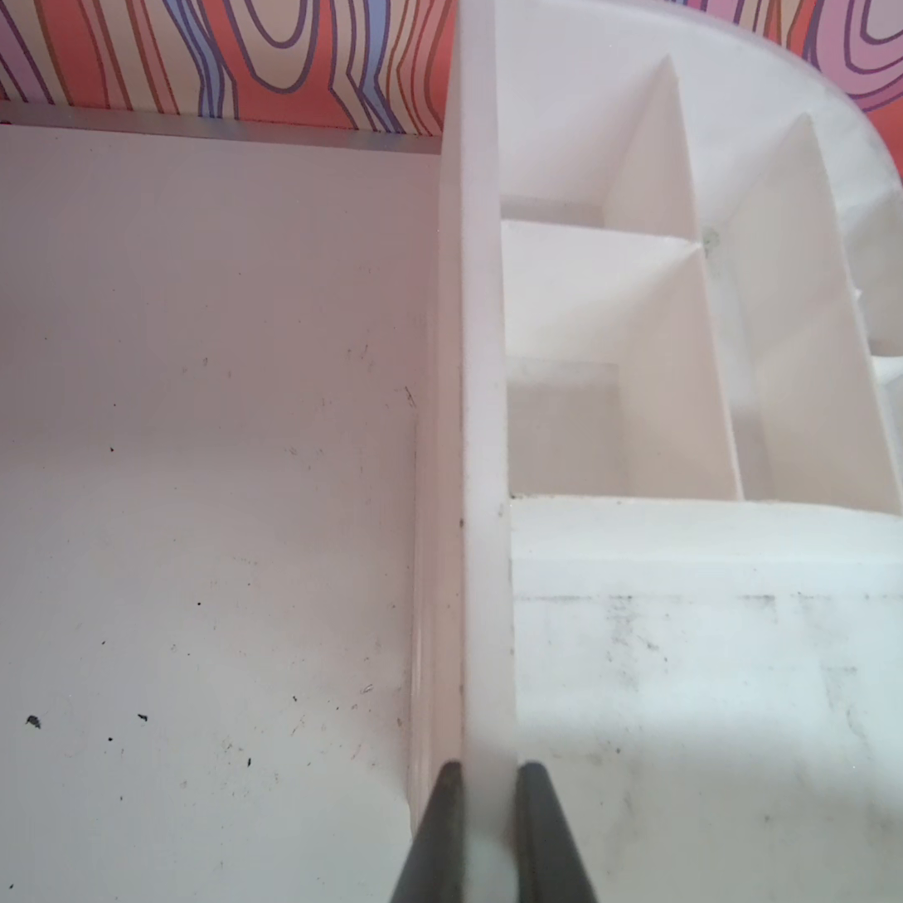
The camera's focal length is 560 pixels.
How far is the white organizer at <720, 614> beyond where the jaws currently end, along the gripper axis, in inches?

2.7 inches

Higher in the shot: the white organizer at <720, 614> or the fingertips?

the white organizer at <720, 614>

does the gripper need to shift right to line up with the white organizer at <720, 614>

yes

